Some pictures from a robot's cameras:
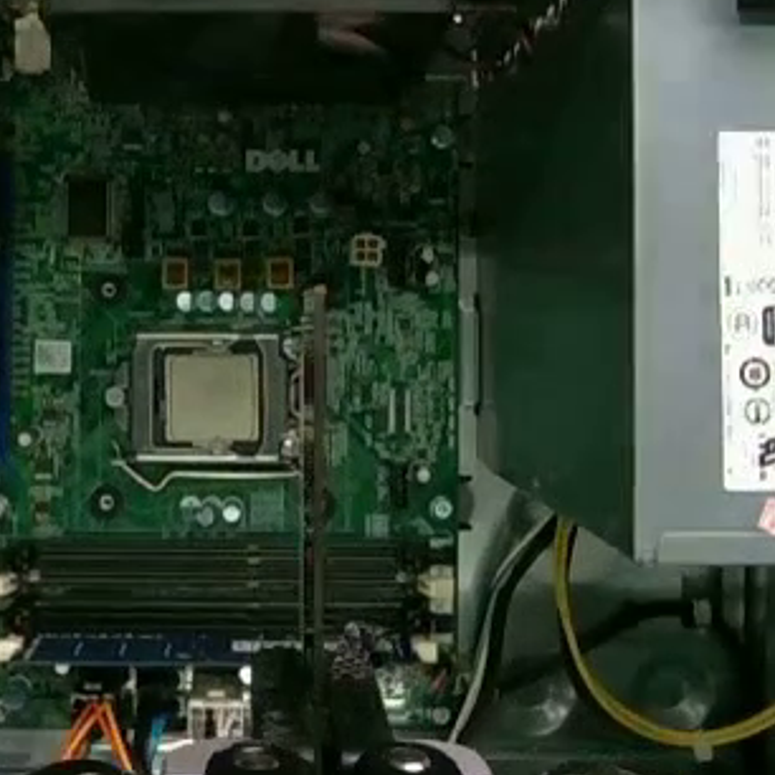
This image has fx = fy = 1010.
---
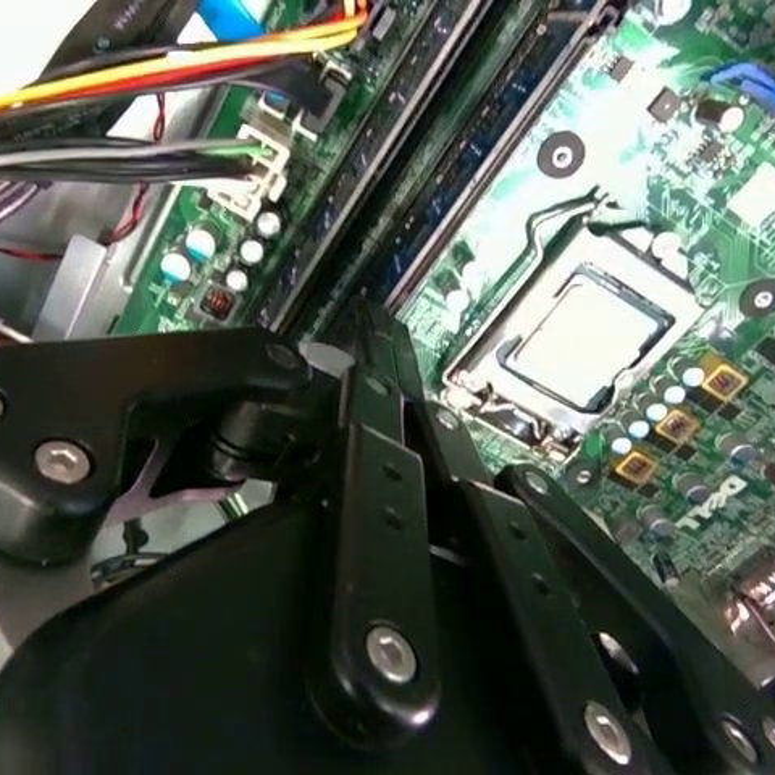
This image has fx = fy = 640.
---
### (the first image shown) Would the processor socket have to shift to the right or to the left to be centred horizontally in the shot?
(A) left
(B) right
(B) right

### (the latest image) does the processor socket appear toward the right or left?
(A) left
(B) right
(B) right

